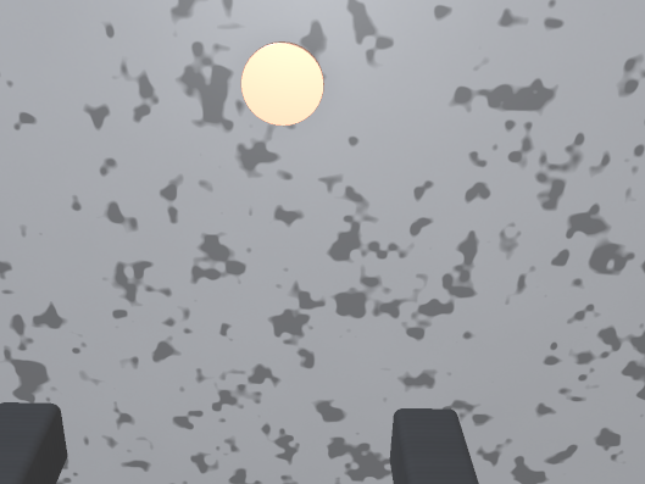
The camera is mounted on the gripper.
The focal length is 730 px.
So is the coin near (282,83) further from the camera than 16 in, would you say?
No.
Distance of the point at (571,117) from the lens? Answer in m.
It's about 0.204 m away.
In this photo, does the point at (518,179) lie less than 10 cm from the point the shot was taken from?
No.
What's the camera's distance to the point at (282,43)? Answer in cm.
Around 19.2 cm.
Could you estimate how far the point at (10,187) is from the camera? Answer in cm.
Estimated at 21.1 cm.
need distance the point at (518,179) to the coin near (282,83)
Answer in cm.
Around 7.3 cm.
